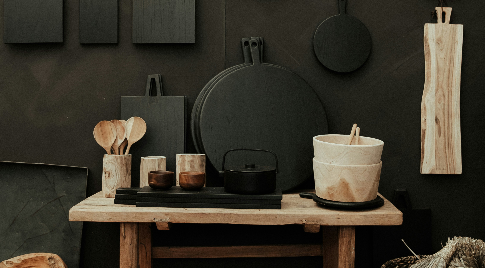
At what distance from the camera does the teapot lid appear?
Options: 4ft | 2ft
4ft
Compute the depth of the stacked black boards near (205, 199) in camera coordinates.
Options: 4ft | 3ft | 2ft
4ft
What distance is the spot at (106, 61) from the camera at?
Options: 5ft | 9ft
5ft
